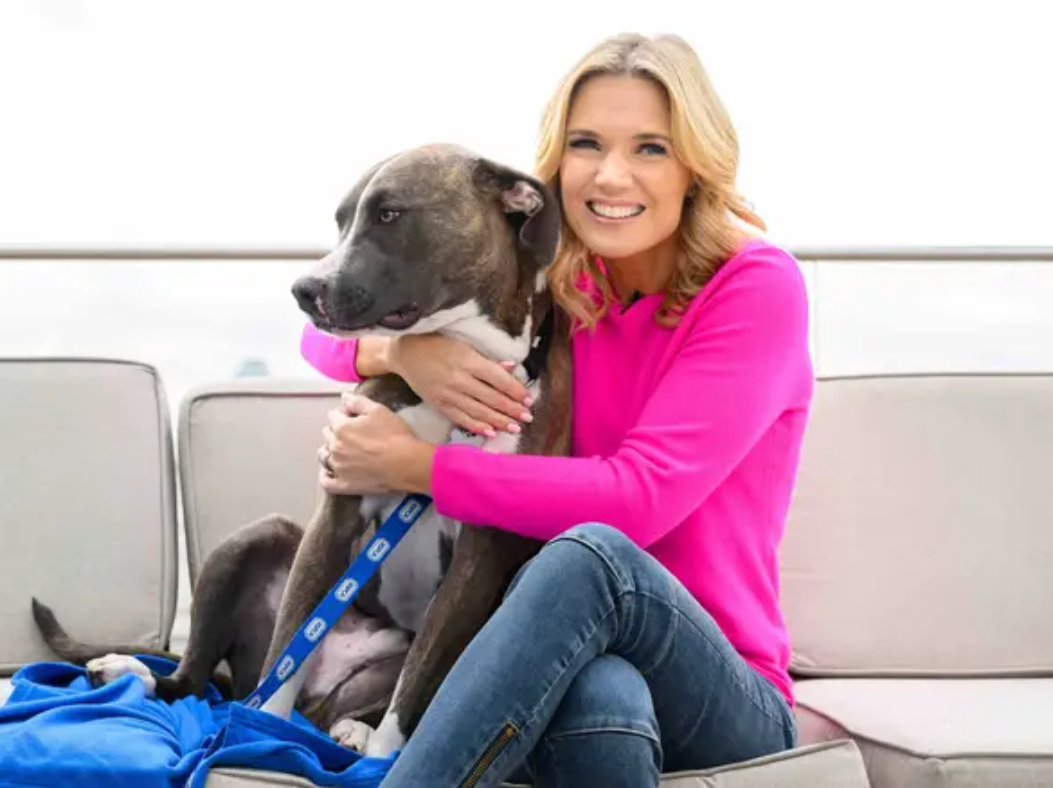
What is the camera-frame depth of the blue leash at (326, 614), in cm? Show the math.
Opposite edges: (421, 495), (252, 708)
Physical size across the view ≈ 37.7 cm
Size in the image = √((421 − 252)² + (708 − 495)²) = 272 px
Focal length ≈ 1270 px
Depth = focal length × physical size ÷ size in the image = 1270 × 37.7 ÷ 272 = 176.0 cm
